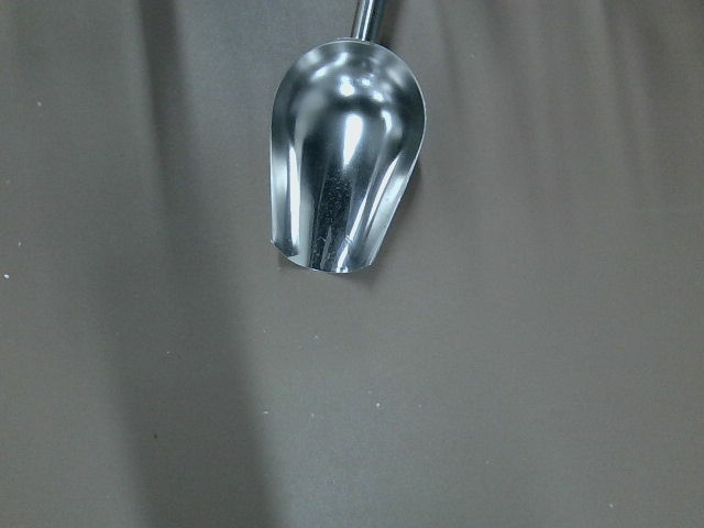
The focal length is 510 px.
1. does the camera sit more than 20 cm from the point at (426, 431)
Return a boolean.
True
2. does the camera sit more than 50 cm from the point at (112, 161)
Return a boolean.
False
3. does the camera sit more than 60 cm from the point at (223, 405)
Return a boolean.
False
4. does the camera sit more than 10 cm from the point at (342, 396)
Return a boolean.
True
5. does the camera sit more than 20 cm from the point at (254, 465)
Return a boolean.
True
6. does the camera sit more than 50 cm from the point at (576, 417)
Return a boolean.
False
